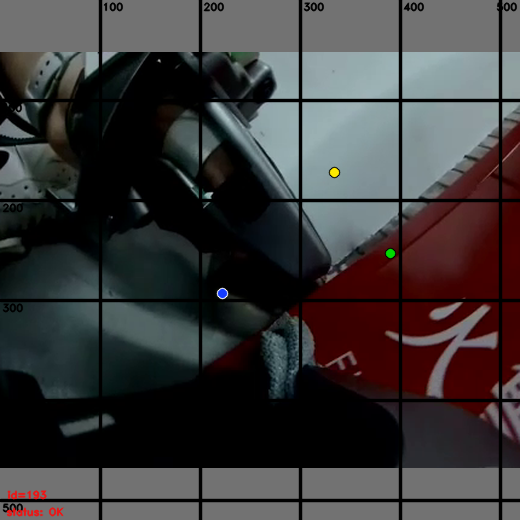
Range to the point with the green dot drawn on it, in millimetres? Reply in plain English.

Depth: 99 mm.

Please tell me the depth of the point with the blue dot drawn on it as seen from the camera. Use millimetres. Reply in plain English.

Somewhere near 369 mm.

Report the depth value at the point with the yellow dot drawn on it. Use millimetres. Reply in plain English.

It's roughly 327 mm from the lens.

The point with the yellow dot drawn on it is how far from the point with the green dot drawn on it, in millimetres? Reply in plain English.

Around 291 mm.

